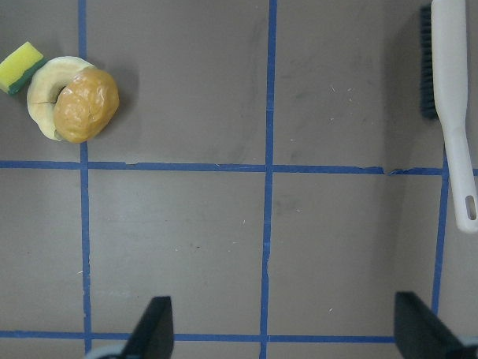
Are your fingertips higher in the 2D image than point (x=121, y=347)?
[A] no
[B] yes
[B] yes
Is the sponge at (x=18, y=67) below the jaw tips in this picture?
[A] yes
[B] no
[B] no
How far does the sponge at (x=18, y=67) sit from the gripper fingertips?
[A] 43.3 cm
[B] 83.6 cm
[A] 43.3 cm
